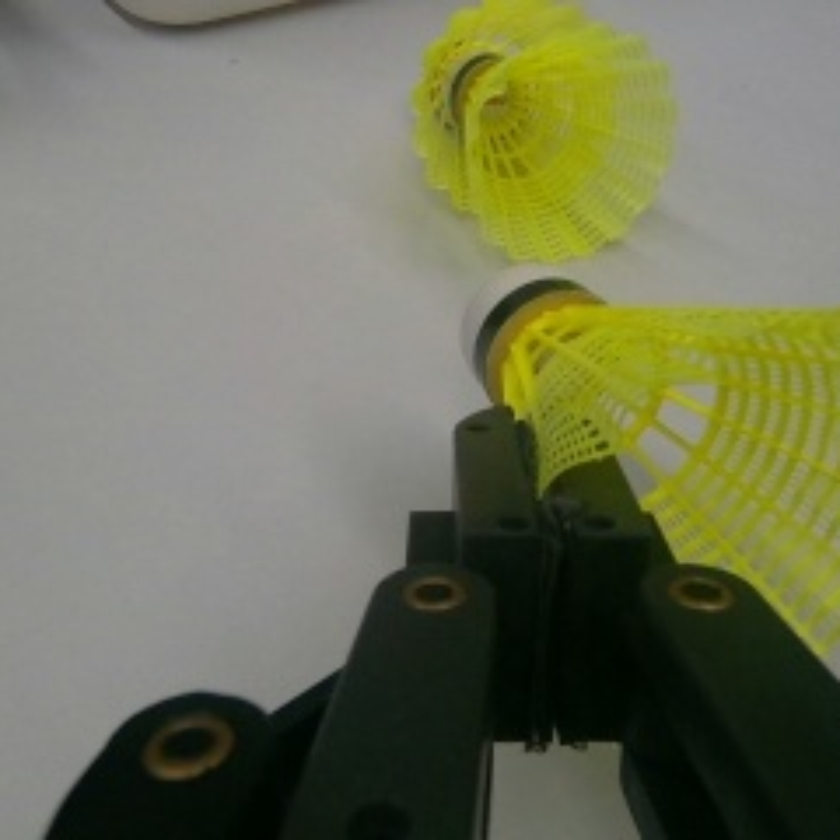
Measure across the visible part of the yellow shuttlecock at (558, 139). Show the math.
Real size ≈ 7.9 cm
Edges: (424, 76), (655, 185)
Size in pixels = √((655 - 424)² + (185 - 76)²) = 255 px
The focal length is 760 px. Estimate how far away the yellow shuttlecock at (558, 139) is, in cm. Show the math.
Distance = focal length · real size / size in pixels = 760 · 7.9 / 255 = 23.5 cm
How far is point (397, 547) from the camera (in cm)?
16.0
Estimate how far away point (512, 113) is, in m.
0.248
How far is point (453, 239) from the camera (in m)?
0.233
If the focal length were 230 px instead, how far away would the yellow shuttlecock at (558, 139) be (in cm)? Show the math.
Distance = focal length · real size / size in pixels = 230 · 7.9 / 255 = 7.1 cm
